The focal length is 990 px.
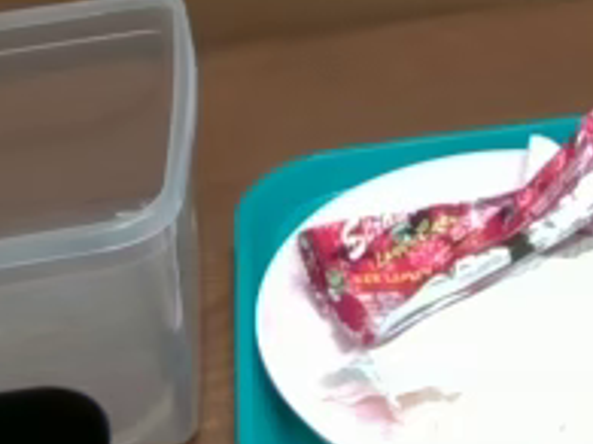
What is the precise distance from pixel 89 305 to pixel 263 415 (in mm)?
79

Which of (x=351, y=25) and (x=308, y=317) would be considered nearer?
(x=308, y=317)

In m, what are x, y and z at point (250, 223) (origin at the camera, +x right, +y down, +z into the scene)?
(-0.020, 0.000, 0.420)

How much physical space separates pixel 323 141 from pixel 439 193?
0.114 metres

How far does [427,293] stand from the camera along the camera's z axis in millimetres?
344

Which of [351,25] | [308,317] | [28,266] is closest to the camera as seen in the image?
[28,266]

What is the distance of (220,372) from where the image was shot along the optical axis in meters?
0.364

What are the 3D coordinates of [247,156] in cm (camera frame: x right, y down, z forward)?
(-2.5, -3.3, 49.6)

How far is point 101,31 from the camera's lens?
0.417m

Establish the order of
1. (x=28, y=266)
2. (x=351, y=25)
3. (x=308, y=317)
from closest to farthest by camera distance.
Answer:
(x=28, y=266) < (x=308, y=317) < (x=351, y=25)

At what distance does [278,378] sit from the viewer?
0.320 m

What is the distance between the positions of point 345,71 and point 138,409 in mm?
299

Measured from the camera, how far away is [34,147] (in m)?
0.446

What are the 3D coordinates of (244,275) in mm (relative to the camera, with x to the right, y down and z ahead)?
(-21, 21, 393)

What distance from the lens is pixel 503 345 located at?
349mm

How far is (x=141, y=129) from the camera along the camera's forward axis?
0.444m

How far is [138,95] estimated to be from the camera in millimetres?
436

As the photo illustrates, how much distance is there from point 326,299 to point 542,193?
0.299 ft

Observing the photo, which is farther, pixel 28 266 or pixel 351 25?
pixel 351 25

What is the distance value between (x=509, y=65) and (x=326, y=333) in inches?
10.21

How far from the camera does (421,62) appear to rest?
0.564m

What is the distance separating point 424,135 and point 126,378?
9.39 inches
